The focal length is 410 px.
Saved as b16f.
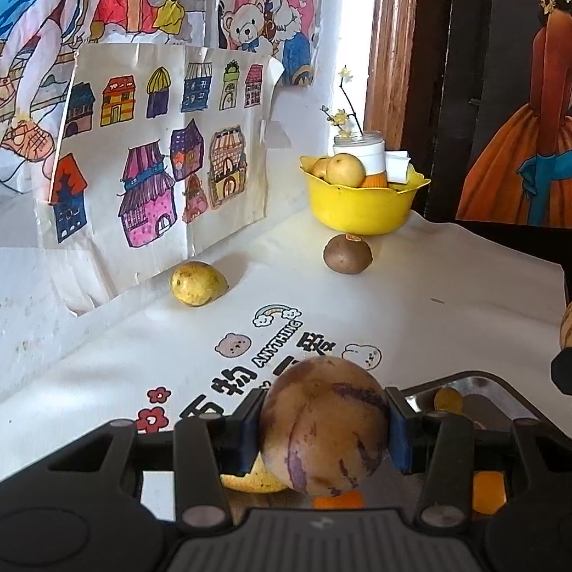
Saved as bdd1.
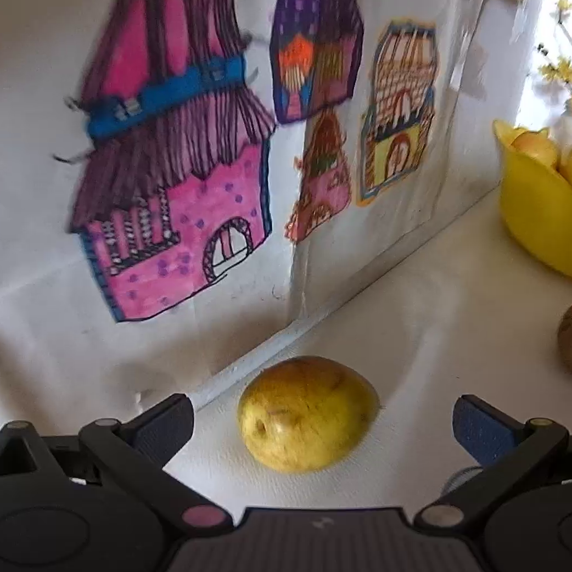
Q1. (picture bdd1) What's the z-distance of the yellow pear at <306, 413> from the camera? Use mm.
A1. about 153mm

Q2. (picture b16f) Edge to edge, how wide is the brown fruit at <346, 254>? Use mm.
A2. about 65mm

